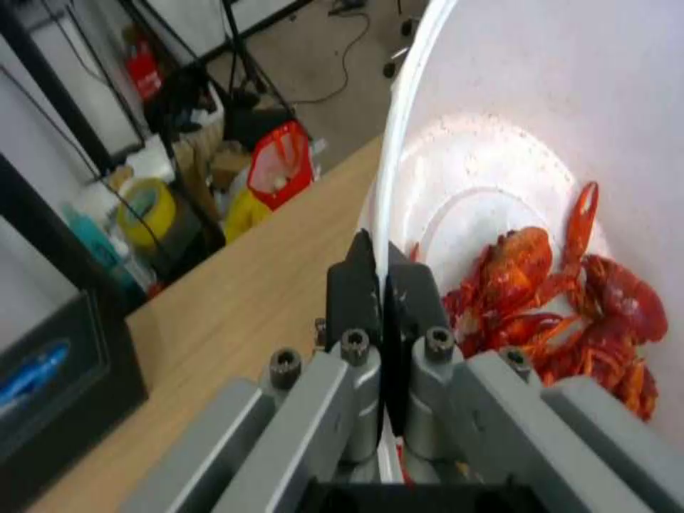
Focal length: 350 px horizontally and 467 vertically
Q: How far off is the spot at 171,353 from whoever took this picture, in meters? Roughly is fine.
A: 0.53 meters
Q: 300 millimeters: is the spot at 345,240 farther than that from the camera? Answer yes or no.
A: Yes
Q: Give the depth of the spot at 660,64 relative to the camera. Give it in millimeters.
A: 190 millimeters
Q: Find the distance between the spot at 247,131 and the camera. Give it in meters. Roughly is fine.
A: 1.83 meters
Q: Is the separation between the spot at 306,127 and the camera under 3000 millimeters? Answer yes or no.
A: Yes
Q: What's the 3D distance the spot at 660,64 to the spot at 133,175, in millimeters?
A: 1051 millimeters
